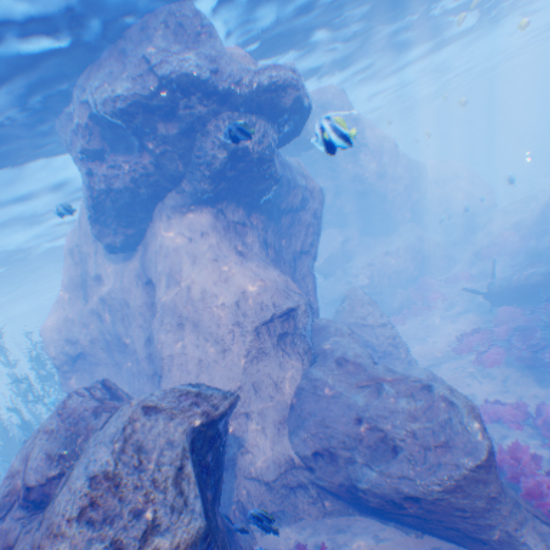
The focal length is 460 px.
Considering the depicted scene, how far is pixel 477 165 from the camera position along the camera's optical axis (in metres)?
59.8

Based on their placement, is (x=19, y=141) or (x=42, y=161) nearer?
(x=19, y=141)

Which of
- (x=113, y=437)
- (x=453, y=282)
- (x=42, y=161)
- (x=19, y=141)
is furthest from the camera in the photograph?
(x=453, y=282)

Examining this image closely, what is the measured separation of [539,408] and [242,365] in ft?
28.7

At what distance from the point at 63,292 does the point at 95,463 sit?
12.0m

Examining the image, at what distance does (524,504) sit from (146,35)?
13.1 metres

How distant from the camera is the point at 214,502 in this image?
7.23 meters

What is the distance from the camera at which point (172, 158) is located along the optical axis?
38.6 ft

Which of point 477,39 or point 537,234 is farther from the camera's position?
point 477,39

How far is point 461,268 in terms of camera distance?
2850 cm

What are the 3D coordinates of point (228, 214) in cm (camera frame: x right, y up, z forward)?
(-127, 156, 1249)

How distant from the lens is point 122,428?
5747 millimetres

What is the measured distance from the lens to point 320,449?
9045mm

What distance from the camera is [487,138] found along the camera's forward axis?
5976cm

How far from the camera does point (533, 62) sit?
69.0 meters

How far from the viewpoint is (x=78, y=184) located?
21.5 m

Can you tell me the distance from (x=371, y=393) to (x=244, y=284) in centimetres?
404

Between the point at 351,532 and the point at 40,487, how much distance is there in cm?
587

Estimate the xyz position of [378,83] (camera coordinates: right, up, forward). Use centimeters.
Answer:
(685, 1253, 3261)

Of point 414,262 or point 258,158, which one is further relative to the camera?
point 414,262

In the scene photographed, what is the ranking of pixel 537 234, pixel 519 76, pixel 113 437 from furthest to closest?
pixel 519 76 > pixel 537 234 > pixel 113 437

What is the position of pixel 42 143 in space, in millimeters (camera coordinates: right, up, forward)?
(-7823, 4291, 15632)

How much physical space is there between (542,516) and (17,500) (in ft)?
29.2
